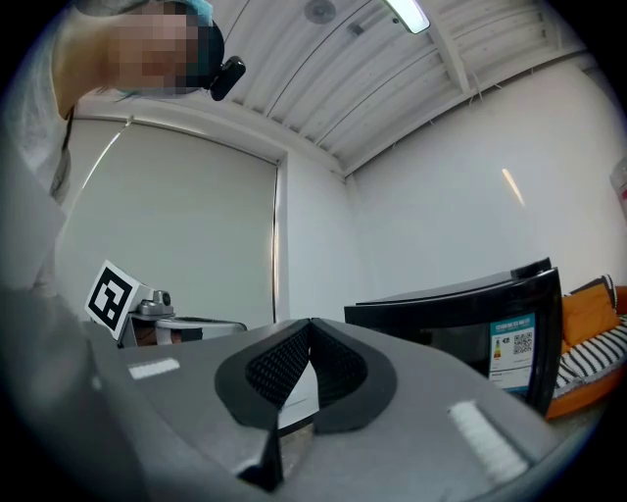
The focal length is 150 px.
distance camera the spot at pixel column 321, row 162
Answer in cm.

210

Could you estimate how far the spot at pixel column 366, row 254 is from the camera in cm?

188

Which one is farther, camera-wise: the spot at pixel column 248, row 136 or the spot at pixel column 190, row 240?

spot at pixel column 248, row 136

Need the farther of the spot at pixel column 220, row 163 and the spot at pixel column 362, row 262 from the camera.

spot at pixel column 362, row 262

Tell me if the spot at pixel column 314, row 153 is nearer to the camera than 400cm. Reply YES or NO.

YES.

